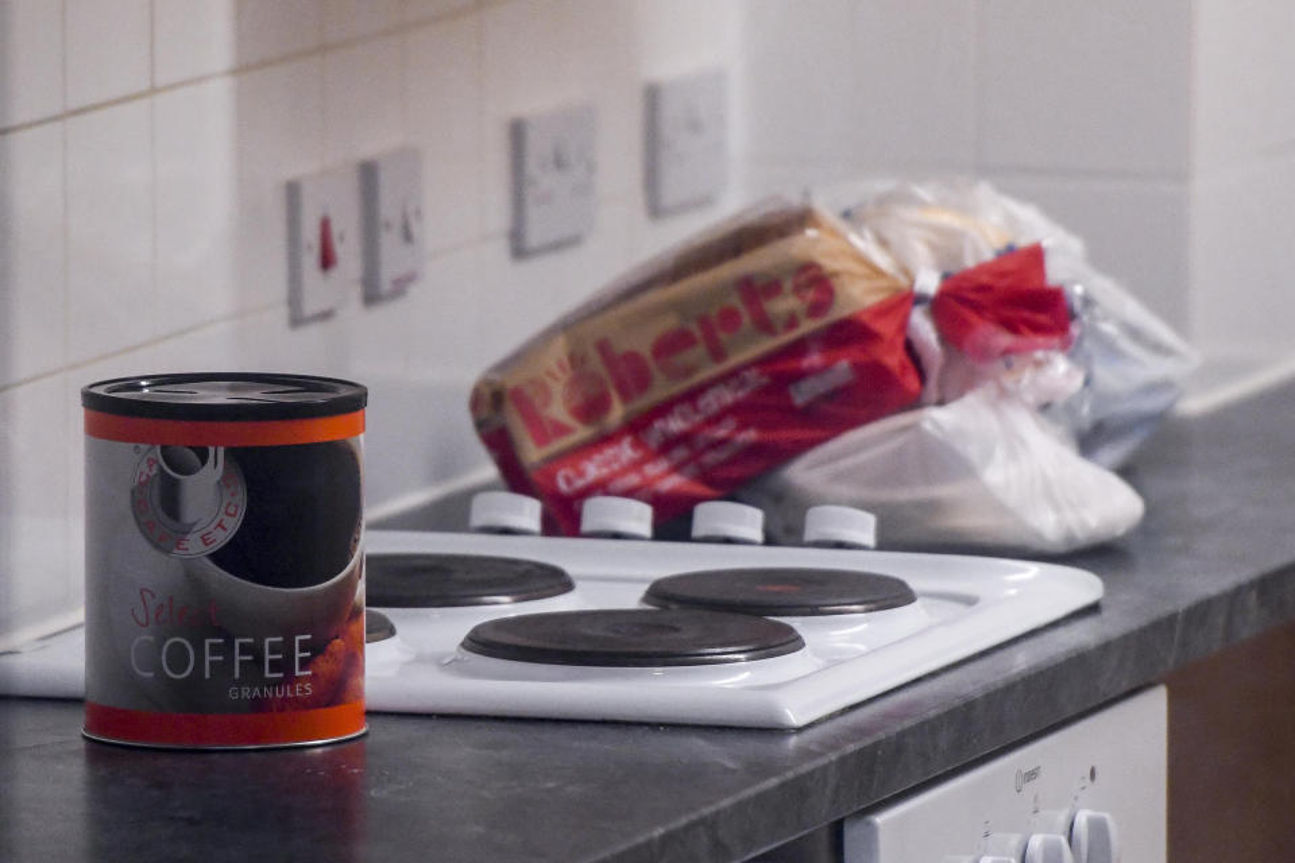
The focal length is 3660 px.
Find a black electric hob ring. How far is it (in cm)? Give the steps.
Position in the image: (631, 638)
Opposite edges: (464, 638), (799, 638)
Apparent size = 799 - 464 = 335 px
Actual size ≈ 17.4 cm
Distance = focal length * actual size / apparent size = 3660 * 17.4 / 335 = 190.1 cm
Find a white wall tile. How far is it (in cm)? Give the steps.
Position in the image: (111, 231)
Opposite edges: (108, 352), (113, 107)
Apparent size = sqrt((113 - 108)^2 + (352 - 107)^2) = 245 px
Actual size ≈ 14.2 cm
Distance = focal length * actual size / apparent size = 3660 * 14.2 / 245 = 212.1 cm
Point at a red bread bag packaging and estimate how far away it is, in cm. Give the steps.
Position in the image: (706, 367)
Opposite edges: (491, 452), (908, 282)
Apparent size = sqrt((908 - 491)^2 + (452 - 282)^2) = 450 px
Actual size ≈ 28.2 cm
Distance = focal length * actual size / apparent size = 3660 * 28.2 / 450 = 229.4 cm
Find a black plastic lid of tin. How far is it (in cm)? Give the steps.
Position in the image: (224, 397)
Opposite edges: (81, 397), (367, 397)
Apparent size = 367 - 81 = 286 px
Actual size ≈ 13.7 cm
Distance = focal length * actual size / apparent size = 3660 * 13.7 / 286 = 175.3 cm
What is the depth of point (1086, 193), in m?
2.85
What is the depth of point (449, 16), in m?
2.49
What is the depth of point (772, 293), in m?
2.27
